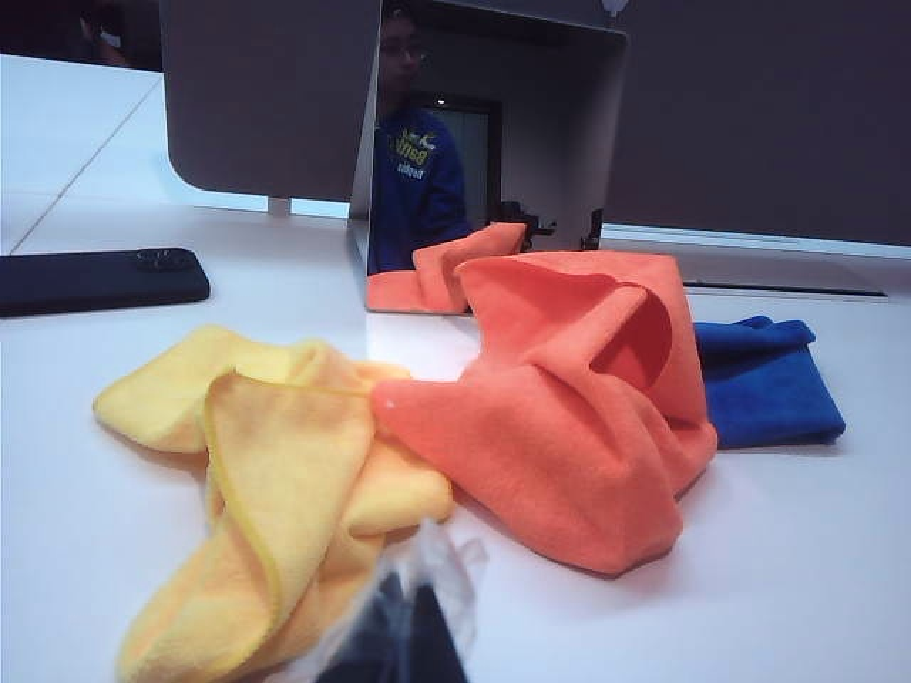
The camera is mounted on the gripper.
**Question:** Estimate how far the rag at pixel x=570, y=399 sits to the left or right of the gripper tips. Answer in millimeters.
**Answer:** Right 58 millimeters

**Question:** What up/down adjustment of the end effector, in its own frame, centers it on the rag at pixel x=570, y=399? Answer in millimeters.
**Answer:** Down 101 millimeters

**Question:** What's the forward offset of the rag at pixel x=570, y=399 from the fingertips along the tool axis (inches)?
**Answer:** About 8.1 inches

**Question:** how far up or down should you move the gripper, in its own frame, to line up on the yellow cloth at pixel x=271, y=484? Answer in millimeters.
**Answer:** Down 109 millimeters

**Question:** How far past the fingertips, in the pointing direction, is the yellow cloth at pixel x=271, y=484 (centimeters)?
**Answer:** About 14.9 centimeters

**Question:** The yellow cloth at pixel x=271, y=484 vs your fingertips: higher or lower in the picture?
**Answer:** Higher

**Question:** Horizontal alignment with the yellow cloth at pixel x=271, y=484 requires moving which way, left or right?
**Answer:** Left

